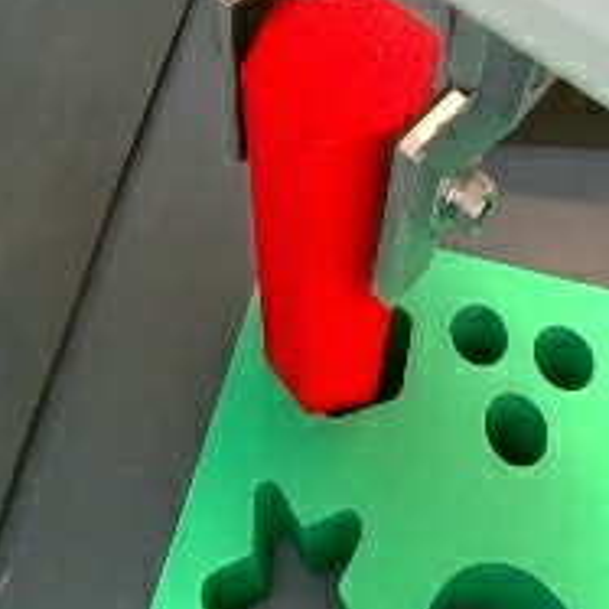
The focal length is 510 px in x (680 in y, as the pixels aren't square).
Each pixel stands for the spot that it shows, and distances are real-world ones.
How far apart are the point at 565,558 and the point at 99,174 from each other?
11.14 inches

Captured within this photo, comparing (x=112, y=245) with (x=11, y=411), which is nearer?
(x=11, y=411)

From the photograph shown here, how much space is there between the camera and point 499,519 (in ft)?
0.57

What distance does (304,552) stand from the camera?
0.20 meters

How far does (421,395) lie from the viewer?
7.69 inches

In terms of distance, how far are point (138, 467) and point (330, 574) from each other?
99mm

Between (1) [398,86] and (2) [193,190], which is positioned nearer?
(1) [398,86]

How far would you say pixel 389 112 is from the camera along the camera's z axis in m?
0.12

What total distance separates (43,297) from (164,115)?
0.14 metres

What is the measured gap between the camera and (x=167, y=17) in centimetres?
38.5

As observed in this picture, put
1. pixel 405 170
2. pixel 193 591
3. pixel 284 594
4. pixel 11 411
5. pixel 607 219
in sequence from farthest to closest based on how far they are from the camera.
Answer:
pixel 607 219
pixel 11 411
pixel 284 594
pixel 193 591
pixel 405 170

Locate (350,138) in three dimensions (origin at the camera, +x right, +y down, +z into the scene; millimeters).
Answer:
(10, -27, 112)

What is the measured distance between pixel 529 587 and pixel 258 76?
0.15 metres

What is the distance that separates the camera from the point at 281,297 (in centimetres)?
15.5

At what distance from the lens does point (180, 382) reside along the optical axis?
262 mm

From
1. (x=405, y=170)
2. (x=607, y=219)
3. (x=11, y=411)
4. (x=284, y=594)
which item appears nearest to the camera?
(x=405, y=170)

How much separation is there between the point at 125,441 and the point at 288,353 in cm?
12.3

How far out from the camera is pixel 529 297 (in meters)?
0.21

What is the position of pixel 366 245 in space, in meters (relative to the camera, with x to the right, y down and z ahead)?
(0.016, -0.012, 0.137)

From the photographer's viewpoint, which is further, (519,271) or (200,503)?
(519,271)

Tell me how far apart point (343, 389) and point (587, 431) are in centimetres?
8.9

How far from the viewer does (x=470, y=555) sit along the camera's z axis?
0.555 feet

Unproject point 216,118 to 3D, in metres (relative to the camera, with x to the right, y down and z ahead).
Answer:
(-0.061, -0.096, 0.350)
